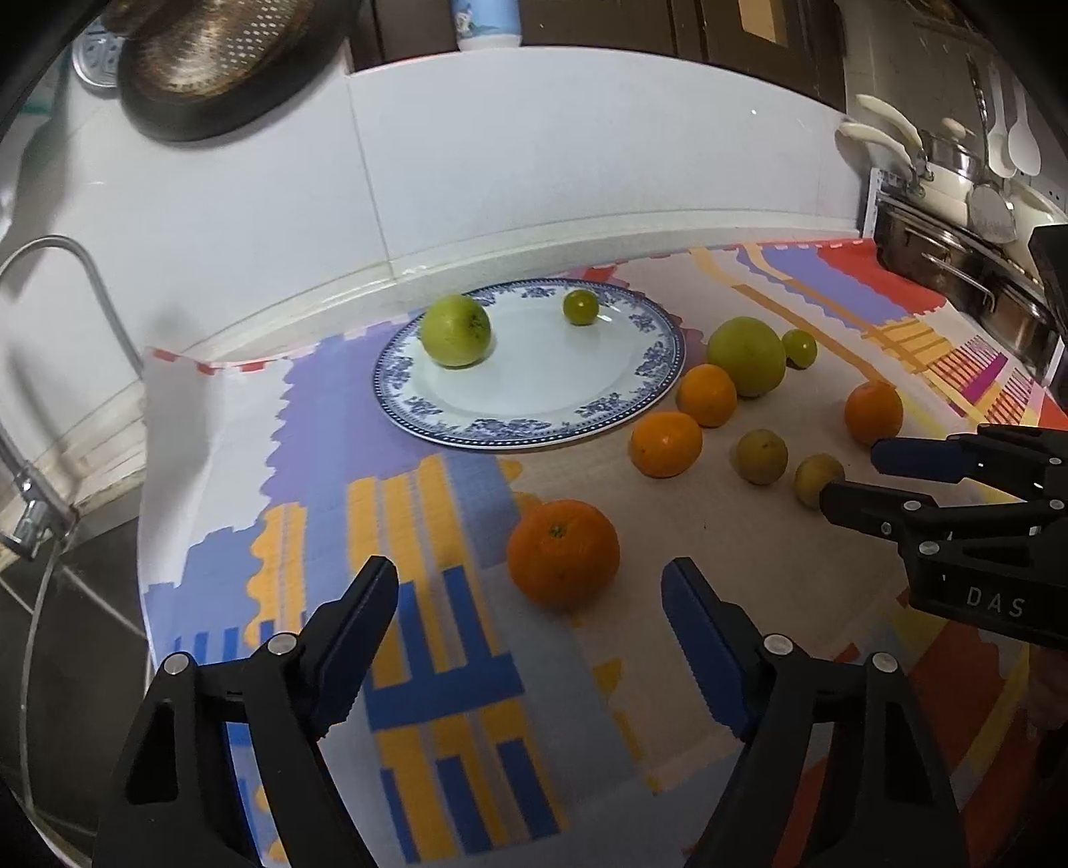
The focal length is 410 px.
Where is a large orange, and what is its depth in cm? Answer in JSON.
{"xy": [563, 553], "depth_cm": 13.7}
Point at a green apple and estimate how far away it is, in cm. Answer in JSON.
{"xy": [456, 331], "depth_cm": 25.7}
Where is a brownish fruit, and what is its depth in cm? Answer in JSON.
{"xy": [816, 478], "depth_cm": 15.6}
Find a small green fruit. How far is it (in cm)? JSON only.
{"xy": [579, 308], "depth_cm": 29.7}
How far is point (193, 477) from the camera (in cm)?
24.3
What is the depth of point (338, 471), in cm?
22.6
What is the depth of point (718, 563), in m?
0.157
